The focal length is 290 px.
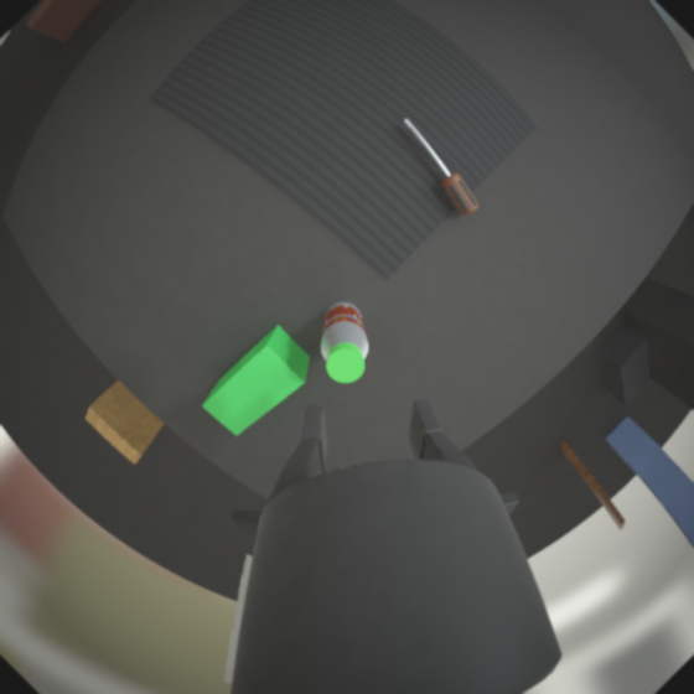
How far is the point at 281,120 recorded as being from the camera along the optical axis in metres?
0.242

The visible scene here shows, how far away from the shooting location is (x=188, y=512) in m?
1.872

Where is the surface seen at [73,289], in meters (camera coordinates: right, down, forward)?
(-0.429, -0.090, 0.301)

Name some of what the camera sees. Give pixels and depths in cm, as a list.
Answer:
- box (258, 382): 29.7 cm
- screwdriver (451, 181): 25.4 cm
- bottle (343, 342): 23.4 cm

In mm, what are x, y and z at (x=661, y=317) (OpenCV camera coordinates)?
(1885, -175, 976)

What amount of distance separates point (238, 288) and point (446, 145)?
295 mm

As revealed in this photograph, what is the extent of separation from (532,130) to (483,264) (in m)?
0.204

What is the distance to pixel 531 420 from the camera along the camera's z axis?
156.8cm

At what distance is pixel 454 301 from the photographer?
334 mm

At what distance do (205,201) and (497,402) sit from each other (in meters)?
0.486

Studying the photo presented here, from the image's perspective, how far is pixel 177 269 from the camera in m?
0.306

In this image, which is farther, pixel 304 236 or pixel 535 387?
pixel 535 387

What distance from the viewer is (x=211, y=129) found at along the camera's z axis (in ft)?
0.783

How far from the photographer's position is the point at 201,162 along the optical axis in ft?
0.842

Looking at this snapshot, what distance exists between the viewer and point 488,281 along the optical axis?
0.324 metres

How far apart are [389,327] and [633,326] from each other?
2.035m

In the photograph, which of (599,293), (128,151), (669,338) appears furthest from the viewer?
(669,338)

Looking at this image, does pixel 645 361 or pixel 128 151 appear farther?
pixel 645 361
